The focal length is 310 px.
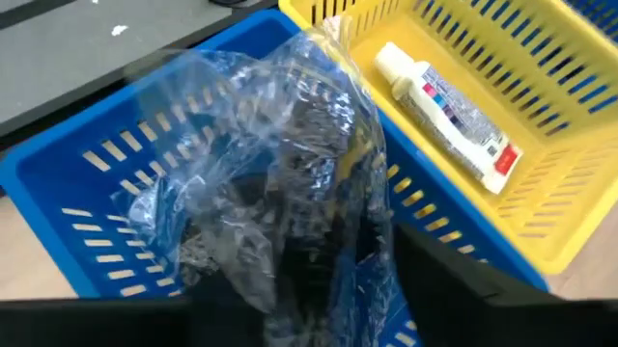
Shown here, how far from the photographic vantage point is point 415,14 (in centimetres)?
20.8

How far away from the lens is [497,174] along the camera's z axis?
17.6cm

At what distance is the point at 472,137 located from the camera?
17.7 centimetres

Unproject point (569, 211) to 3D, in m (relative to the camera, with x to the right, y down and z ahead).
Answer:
(0.104, 0.014, 0.125)

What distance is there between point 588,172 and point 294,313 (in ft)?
0.476

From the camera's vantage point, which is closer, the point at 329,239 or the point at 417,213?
the point at 329,239

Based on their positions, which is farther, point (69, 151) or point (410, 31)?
point (410, 31)

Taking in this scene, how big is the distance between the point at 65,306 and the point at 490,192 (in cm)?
19.1

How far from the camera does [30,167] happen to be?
10.0 cm

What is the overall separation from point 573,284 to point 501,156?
0.079 m

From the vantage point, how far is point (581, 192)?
131 millimetres

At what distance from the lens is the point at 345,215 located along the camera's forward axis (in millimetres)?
91

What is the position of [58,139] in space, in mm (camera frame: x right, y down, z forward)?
(-84, -13, 103)

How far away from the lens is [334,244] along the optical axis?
0.290ft

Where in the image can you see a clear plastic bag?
(291, 173)

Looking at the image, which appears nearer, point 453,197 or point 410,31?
point 453,197

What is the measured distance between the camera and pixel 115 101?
0.360 feet

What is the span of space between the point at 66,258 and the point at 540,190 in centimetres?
19.7

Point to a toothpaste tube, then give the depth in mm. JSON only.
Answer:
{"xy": [444, 106], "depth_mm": 171}
